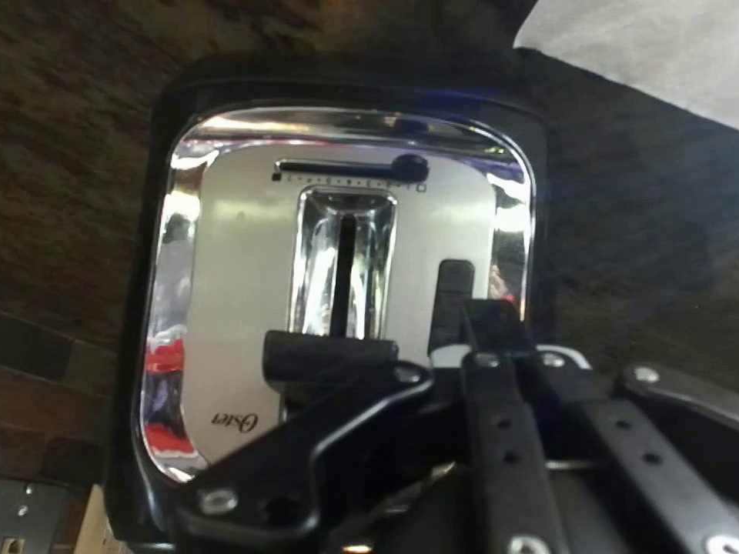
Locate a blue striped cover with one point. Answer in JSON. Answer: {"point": null}
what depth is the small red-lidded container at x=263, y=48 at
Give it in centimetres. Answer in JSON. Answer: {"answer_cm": null}
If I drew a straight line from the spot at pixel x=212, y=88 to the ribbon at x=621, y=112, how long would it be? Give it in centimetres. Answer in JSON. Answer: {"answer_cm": null}
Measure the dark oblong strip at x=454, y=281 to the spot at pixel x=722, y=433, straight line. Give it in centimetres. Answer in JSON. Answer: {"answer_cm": 10}
